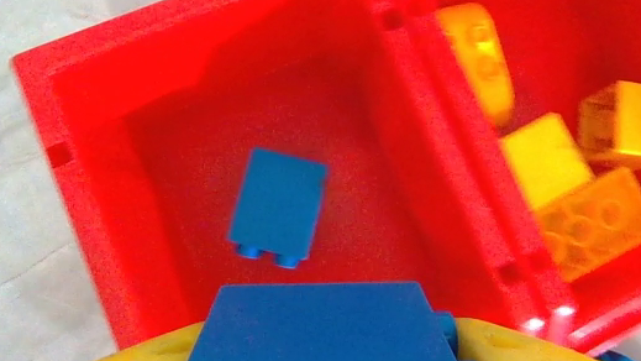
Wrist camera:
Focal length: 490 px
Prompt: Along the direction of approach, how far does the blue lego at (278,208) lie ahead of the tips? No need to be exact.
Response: Looks like 4in.

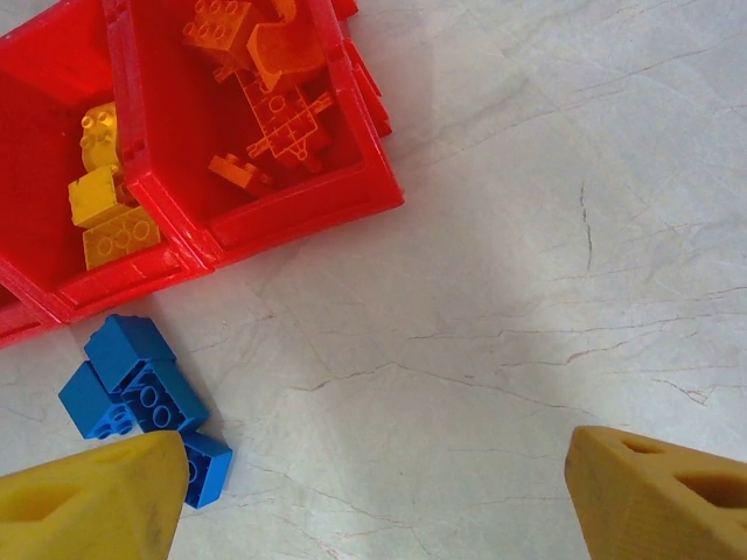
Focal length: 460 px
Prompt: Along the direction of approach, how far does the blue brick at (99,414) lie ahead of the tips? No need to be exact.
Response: Looks like 6in.

